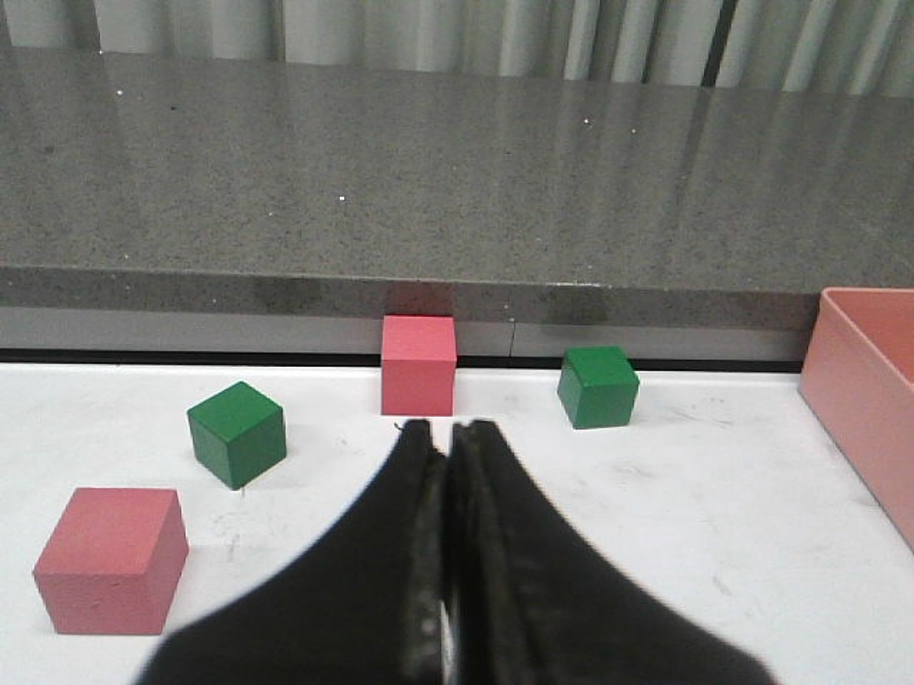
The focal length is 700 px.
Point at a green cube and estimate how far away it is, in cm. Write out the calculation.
Pixel: (236, 427)
Edges: (199, 459), (279, 405)
Size in the image = sqrt((279 - 199)^2 + (459 - 405)^2) = 97 px
Real size ≈ 7.0 cm
Depth = focal length * real size / size in the image = 700 * 7.0 / 97 = 50.5 cm
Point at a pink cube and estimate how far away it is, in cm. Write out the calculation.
Pixel: (109, 567)
Edges: (37, 561), (183, 561)
Size in the image = 183 - 37 = 146 px
Real size ≈ 8.3 cm
Depth = focal length * real size / size in the image = 700 * 8.3 / 146 = 39.8 cm
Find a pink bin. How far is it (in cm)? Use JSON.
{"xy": [859, 370], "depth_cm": 54.7}
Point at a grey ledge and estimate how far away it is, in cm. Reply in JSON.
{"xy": [547, 213], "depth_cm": 70.5}
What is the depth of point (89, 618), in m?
0.400
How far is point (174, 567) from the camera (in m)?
0.432
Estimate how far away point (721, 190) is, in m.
0.781
